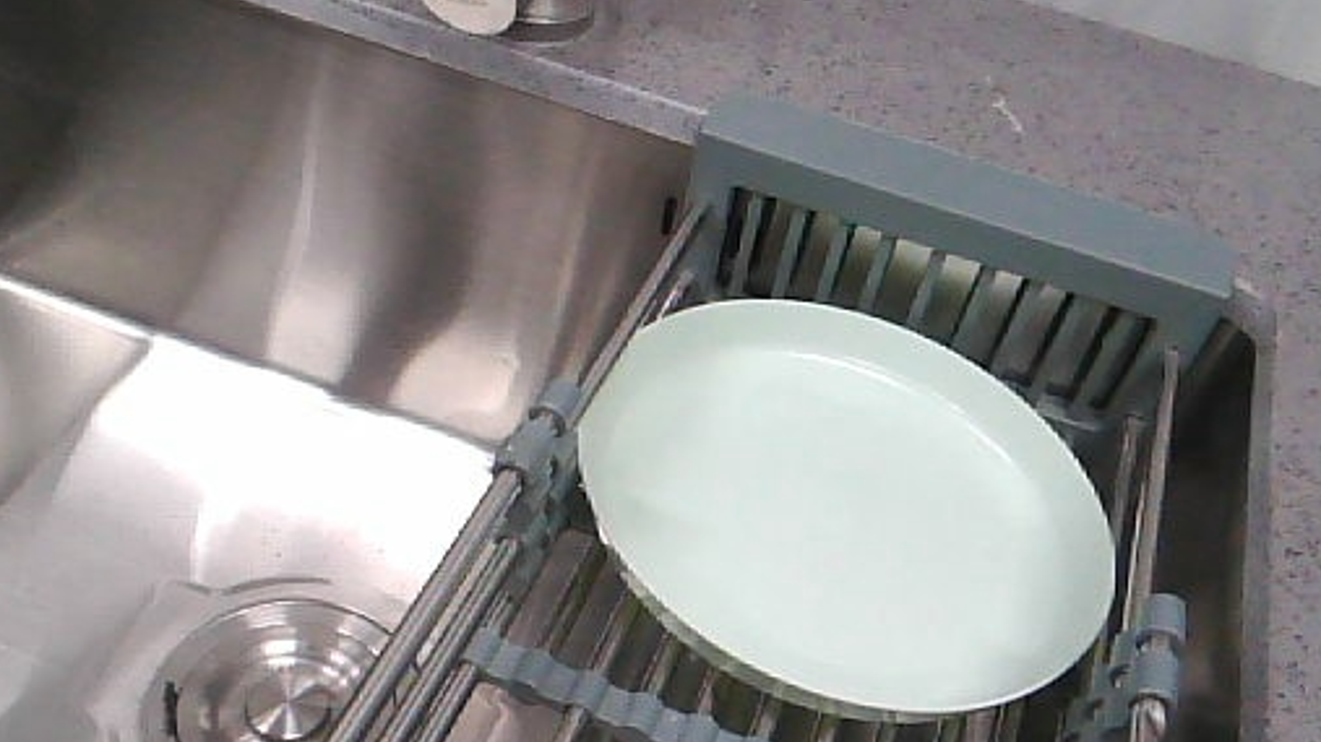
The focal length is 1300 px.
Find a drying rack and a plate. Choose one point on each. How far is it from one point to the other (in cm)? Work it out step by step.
Drying rack: pixel (1090, 303), depth ≈ 44.8 cm
Plate: pixel (848, 516), depth ≈ 42.5 cm
Difference in the image plane ≈ 11.4 cm
Depth difference = 44.8 - 42.5 = 2.3 cm
Total distance = sqrt(difference in the image plane^2 + depth difference^2) = sqrt(11.4^2 + 2.3^2) = 11.6 cm
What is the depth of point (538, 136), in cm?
48.8
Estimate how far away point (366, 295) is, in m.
0.57
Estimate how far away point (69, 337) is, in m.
0.61
